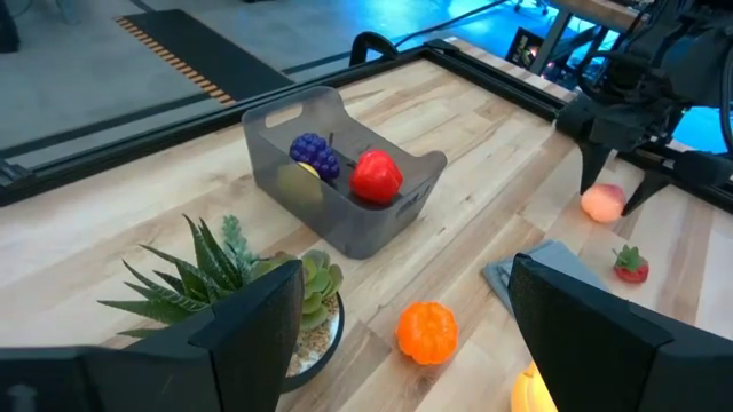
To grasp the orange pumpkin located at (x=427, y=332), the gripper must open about 5.1 centimetres.
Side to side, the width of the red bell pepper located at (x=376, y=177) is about 5.5 centimetres.
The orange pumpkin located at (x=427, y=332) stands 4.0 centimetres high.
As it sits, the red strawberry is 3.3 centimetres tall.
